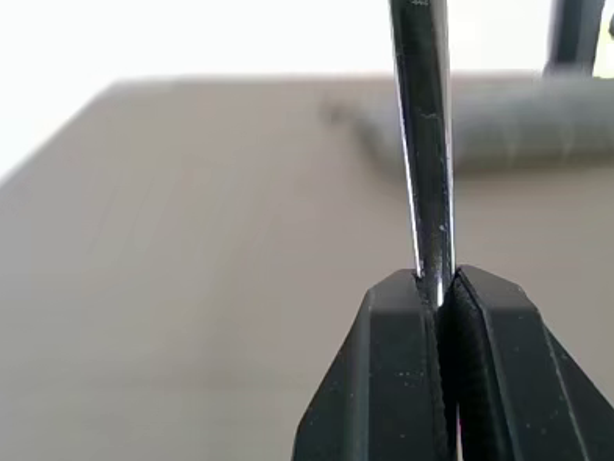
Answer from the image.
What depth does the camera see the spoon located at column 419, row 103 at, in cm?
9.1 cm

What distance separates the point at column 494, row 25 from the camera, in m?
0.742 m

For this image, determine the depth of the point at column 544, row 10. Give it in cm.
74.2 cm

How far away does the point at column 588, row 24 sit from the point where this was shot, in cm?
75.2 cm

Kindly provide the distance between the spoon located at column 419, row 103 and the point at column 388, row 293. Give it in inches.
1.1 in

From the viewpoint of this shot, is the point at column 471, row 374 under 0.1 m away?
Yes

